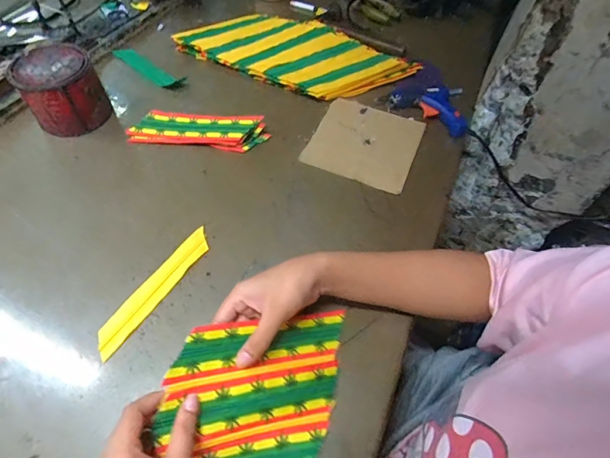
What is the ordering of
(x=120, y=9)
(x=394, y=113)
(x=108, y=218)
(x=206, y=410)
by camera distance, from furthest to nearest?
(x=120, y=9)
(x=394, y=113)
(x=108, y=218)
(x=206, y=410)

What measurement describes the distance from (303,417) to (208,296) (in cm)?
17.0

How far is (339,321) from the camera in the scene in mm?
429

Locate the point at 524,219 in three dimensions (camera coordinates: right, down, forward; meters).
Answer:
(0.383, -0.016, 0.663)

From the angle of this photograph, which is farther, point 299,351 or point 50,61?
point 50,61

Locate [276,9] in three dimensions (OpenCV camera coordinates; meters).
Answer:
(-0.063, -0.485, 0.841)

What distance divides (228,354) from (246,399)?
44 mm

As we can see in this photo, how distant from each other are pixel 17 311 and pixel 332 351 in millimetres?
349

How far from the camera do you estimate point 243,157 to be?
0.566 meters

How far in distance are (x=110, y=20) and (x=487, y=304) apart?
0.804 meters

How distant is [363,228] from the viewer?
50.7 cm

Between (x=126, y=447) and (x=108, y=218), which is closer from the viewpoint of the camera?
(x=126, y=447)

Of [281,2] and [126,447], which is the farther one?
[281,2]

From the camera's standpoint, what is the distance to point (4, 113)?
1.912 feet

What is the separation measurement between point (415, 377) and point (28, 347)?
0.463m

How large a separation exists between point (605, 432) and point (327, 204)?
1.224ft

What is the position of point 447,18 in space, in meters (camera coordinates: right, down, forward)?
(0.296, -0.436, 0.788)

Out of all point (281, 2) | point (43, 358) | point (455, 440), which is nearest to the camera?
point (455, 440)

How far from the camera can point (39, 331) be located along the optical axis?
0.408 metres

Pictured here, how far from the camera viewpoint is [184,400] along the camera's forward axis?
1.085ft

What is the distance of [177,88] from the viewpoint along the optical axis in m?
0.650

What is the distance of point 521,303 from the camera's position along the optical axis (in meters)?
0.353

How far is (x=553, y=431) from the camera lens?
231mm
